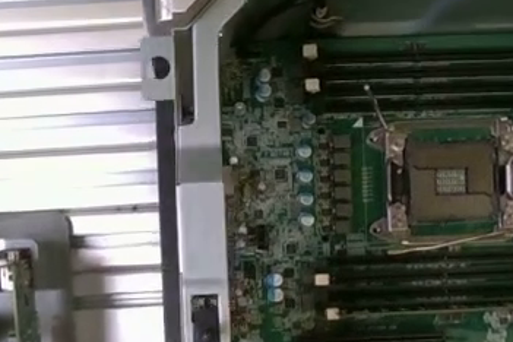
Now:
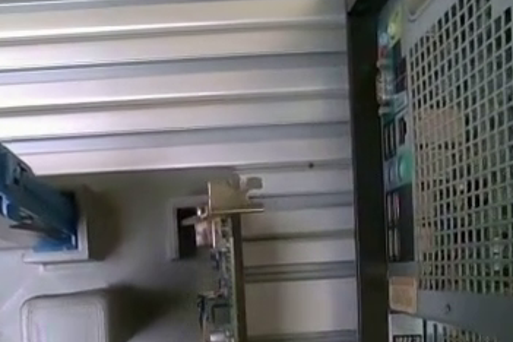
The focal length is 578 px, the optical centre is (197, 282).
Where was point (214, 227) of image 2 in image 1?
[6, 271]
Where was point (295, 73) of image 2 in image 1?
[120, 128]
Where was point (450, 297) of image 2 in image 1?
hidden
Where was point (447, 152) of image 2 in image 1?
hidden
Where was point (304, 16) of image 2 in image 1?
[127, 79]
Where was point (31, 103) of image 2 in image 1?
out of view
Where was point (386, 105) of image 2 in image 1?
hidden
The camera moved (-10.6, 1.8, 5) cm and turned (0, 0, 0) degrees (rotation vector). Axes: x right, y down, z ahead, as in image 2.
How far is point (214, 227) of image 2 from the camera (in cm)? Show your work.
In image 1: (6, 271)
Lens distortion: small
Without the rotation = (6, 271) rotated by (0, 0, 0) degrees = (6, 271)
Shift in x = 6 - 214 = -208 px
Pixels from centre = 6 - 197 = -191 px
Depth = (focal length * move right - pixels from centre * move ahead) / shift = (578 * (-10.6) - (-191) * 5) / (-208) = (-6126.8 - (-955)) / (-208) = -5171.8 / (-208) = 24.9 cm
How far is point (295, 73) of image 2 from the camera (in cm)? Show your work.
In image 1: (120, 128)
Lens distortion: small
Without the rotation = (120, 128) rotated by (0, 0, 0) degrees = (120, 128)
Shift in x = 120 - 295 = -175 px
Pixels from centre = 120 - 197 = -77 px
Depth = (focal length * move right - pixels from centre * move ahead) / shift = (578 * (-10.6) - (-77) * 5) / (-175) = (-6126.8 - (-385)) / (-175) = -5741.8 / (-175) = 32.8 cm
